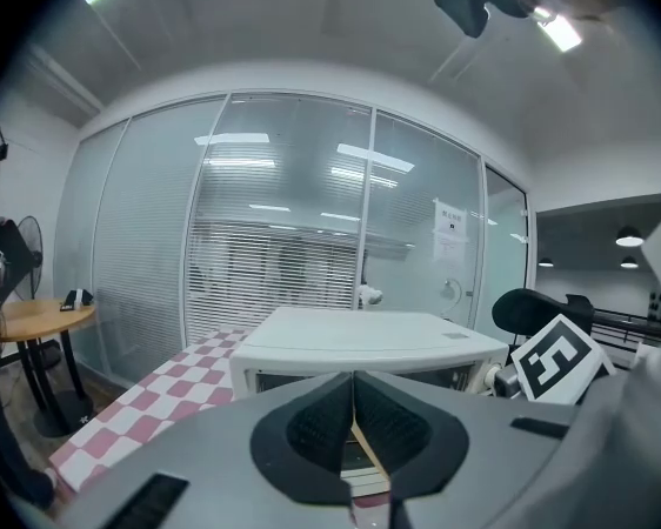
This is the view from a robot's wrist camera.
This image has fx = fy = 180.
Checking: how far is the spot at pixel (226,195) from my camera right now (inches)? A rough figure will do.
Depth: 39 inches.

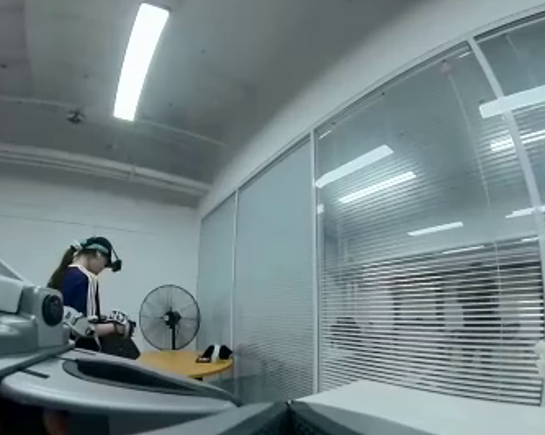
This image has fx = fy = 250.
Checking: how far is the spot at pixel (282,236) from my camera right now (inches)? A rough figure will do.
Depth: 70 inches.

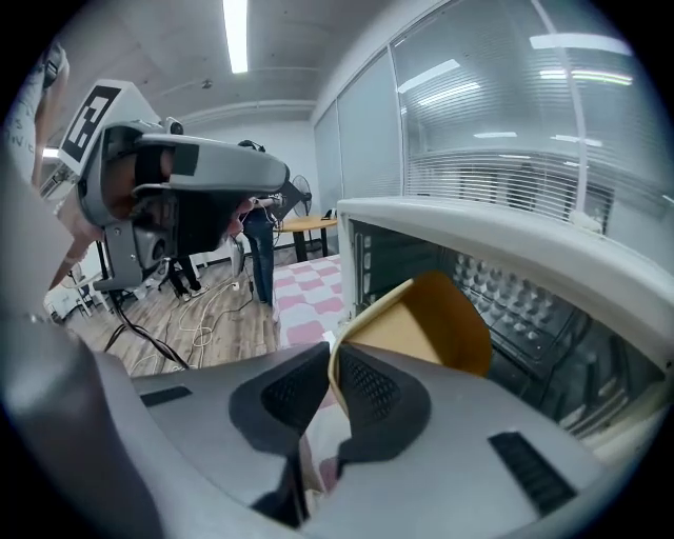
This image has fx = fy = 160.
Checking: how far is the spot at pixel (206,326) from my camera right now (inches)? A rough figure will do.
Depth: 52 inches.

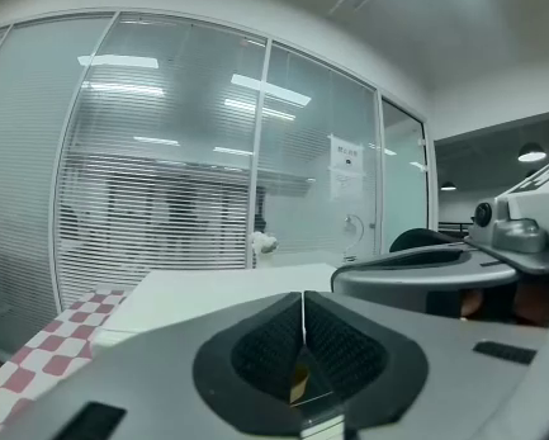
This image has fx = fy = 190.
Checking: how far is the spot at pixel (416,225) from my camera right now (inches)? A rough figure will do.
Depth: 64 inches.

